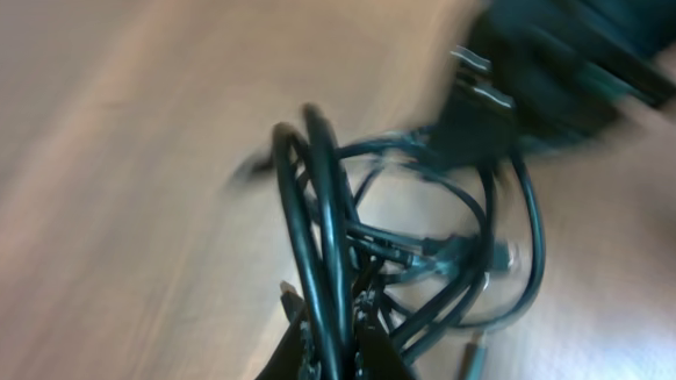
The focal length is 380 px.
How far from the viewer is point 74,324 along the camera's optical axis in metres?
0.38

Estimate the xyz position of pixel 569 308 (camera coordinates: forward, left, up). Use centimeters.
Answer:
(29.8, -18.6, -9.5)

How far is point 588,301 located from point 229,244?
31.8 cm

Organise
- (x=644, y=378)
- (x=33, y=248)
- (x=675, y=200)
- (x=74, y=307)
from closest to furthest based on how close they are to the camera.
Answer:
(x=644, y=378), (x=675, y=200), (x=74, y=307), (x=33, y=248)

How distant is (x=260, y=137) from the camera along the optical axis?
1.320ft

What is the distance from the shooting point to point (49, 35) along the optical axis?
48.3cm

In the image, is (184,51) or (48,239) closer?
(48,239)

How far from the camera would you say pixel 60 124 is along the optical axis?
0.46m

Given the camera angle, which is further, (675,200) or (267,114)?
(267,114)

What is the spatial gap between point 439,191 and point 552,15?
0.799ft

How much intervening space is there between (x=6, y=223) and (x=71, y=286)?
0.12 meters

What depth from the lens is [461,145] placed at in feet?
0.55

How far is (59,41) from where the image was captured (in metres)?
0.48

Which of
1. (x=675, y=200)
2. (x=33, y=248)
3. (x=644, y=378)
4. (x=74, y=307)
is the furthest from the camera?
(x=33, y=248)

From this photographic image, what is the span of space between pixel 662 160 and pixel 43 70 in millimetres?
673

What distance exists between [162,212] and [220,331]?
140 millimetres

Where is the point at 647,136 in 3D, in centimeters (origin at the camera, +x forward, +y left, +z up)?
(32.7, -27.6, 4.8)

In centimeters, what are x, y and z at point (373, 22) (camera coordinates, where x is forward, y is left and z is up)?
(42.3, -4.0, 18.9)

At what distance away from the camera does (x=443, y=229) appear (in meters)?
0.34

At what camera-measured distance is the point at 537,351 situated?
0.960ft

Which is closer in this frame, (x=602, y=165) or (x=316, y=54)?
(x=602, y=165)

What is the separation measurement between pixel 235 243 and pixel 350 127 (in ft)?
0.53

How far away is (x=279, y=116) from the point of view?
0.41m
